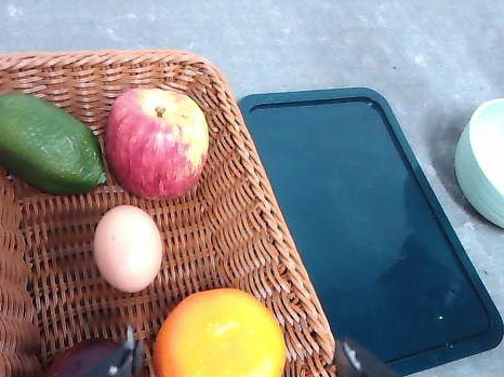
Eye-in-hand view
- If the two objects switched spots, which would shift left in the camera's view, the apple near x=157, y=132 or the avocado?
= the apple
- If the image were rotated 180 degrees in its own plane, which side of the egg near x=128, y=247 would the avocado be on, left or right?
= right
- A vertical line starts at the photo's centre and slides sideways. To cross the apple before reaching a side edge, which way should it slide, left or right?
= left
